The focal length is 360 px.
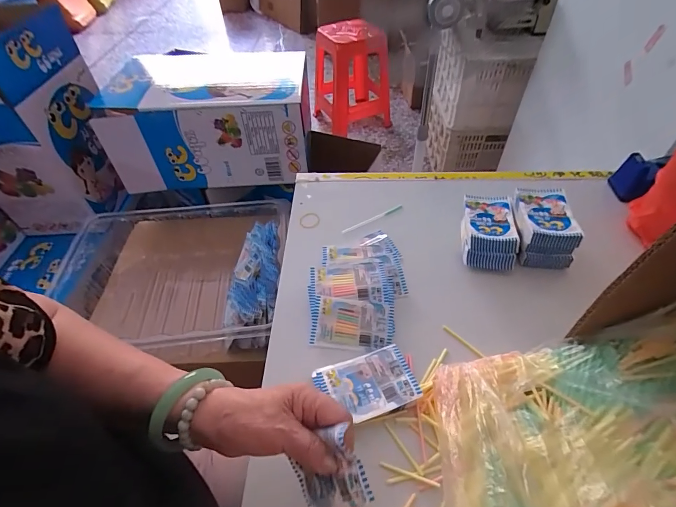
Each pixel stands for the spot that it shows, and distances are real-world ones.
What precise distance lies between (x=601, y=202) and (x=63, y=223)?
4.179 ft

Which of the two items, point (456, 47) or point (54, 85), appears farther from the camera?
point (456, 47)

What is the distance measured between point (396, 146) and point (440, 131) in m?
0.290

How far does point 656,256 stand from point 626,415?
153 mm

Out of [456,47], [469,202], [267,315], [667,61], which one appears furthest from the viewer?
[456,47]

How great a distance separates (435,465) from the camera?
0.371 meters

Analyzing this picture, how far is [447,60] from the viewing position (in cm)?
139.0

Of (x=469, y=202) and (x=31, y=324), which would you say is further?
(x=469, y=202)

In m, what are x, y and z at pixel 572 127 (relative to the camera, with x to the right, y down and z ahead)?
(0.842, -0.452, 1.287)

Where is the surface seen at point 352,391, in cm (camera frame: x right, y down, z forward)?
(1.7, 15.4, 40.3)

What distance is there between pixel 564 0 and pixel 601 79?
1.022 feet

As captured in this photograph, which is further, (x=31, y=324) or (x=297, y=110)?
(x=297, y=110)

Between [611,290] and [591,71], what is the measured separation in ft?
3.803

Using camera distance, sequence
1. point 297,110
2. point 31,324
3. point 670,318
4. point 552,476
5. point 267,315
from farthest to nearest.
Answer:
point 297,110 > point 267,315 > point 670,318 > point 552,476 > point 31,324

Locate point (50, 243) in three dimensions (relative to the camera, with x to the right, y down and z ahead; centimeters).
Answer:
(-81.8, -3.0, 102.1)

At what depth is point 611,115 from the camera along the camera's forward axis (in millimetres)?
1234

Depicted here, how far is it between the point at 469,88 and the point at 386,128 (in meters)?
0.785

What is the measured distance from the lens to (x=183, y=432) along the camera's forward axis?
11.71 inches

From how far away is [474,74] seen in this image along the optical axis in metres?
1.270

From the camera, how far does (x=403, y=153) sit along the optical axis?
6.222 ft

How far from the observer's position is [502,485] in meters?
0.287

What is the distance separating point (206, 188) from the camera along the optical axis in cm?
96.2

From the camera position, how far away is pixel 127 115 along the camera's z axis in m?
0.791
